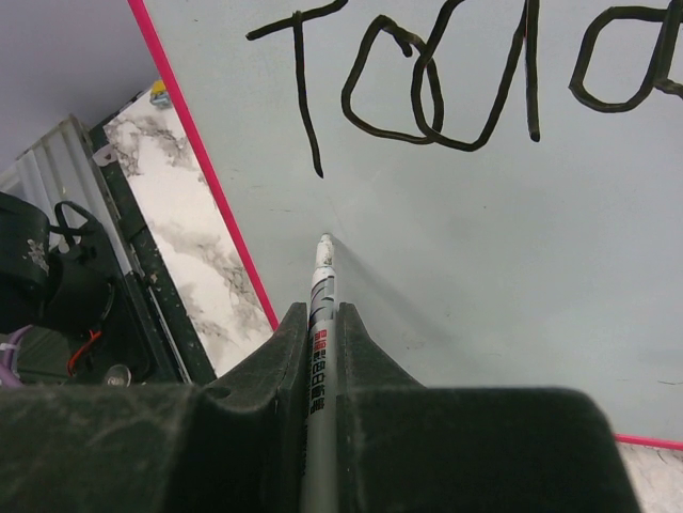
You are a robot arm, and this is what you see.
### Point (218, 128) to point (546, 345), how far, in centimeters?
17.7 centimeters

### Point (533, 196) to point (86, 273), how far, in centimeters?
38.0 centimeters

### Point (159, 278) to point (304, 378), how far, in centimeters?
36.2 centimeters

### How far does the camera sit from point (159, 278), in centimeters?
41.6 centimeters

